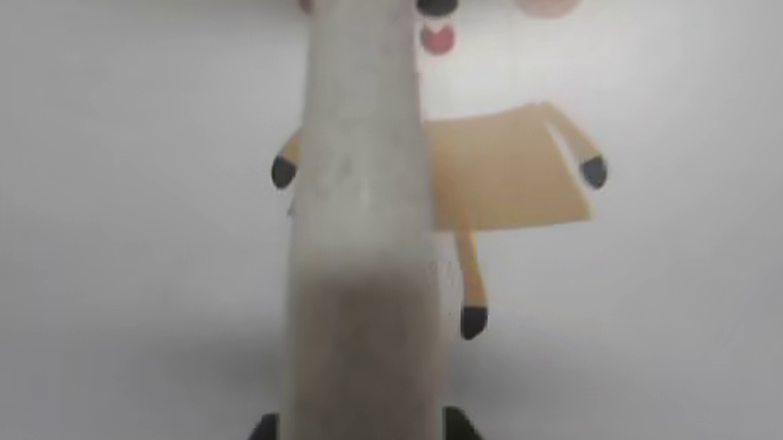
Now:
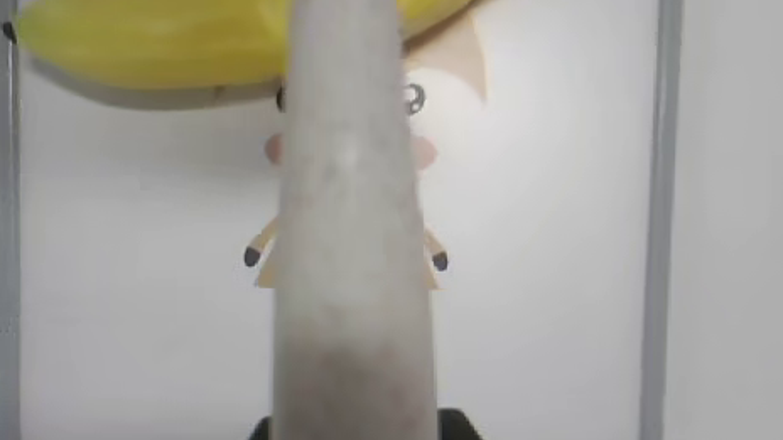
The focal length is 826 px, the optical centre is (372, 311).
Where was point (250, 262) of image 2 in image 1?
[281, 180]
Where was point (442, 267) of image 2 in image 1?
[598, 181]
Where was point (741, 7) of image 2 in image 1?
out of view
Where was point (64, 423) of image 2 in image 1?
[16, 424]
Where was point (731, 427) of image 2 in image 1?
out of view
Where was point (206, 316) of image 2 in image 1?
[212, 267]
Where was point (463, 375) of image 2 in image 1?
[622, 366]
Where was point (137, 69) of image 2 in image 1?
out of view
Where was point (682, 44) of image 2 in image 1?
out of view
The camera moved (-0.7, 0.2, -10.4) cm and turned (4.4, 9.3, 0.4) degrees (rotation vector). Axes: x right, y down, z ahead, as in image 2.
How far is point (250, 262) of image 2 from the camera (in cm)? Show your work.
Same point in image 1: (281, 180)
Lens distortion: small
With the camera's turn undone = (281, 180) rotated by (-4.4, -9.3, -0.4) degrees = (142, 243)
Disparity in x = 142 - 250 = -108 px
Pixels from centre = 142 - 372 = -230 px
Depth = (focal length * move right - pixels from centre * move ahead) / disparity = (826 * (-0.7) - (-230) * (-10.4)) / (-108) = (-578.2 - 2392) / (-108) = -2970.2 / (-108) = 27.5 cm
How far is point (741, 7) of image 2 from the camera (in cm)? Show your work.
Same point in image 1: out of view, so can't triangulate
Depth ≈ 27.2 cm
